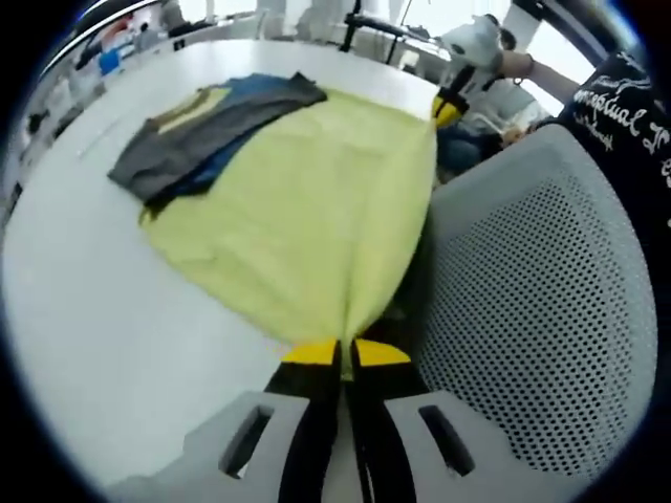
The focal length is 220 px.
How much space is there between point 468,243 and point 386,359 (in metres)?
0.113

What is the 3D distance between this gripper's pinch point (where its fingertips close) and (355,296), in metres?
0.027

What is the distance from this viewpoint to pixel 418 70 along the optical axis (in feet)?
4.964

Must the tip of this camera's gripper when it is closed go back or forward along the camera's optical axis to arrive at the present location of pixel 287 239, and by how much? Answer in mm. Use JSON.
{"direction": "forward", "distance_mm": 36}

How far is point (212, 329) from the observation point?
0.417ft

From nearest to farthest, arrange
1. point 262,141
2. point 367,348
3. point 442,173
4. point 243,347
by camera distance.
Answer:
point 367,348
point 243,347
point 262,141
point 442,173

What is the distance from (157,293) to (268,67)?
0.488 metres

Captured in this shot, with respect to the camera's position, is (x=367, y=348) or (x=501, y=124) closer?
(x=367, y=348)

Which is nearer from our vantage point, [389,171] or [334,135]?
[389,171]

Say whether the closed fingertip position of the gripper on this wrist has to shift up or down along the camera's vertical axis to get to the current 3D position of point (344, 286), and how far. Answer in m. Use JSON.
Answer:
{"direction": "up", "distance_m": 0.025}

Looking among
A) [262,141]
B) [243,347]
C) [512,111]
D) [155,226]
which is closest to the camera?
[243,347]

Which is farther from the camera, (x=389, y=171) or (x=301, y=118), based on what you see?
(x=301, y=118)

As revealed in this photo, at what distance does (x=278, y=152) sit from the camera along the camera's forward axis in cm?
21.3

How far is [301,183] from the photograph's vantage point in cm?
19.1

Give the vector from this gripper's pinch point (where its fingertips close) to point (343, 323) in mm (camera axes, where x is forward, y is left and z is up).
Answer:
(5, -2, 5)

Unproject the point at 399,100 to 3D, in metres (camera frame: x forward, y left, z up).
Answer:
(0.352, -0.107, 0.283)

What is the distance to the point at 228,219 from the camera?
16.5cm

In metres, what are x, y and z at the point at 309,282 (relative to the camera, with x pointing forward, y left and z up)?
(0.144, 0.022, -0.023)

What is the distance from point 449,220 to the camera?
7.08 inches

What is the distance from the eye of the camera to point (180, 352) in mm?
112

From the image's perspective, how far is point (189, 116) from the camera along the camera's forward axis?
22.6 centimetres

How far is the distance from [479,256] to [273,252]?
0.486ft

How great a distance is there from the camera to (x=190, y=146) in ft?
0.650

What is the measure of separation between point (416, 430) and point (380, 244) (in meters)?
0.127

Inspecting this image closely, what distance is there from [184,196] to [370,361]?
0.682 feet

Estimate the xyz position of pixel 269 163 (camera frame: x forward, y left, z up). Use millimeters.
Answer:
(203, 74, 83)

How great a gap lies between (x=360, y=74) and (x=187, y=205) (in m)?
0.455
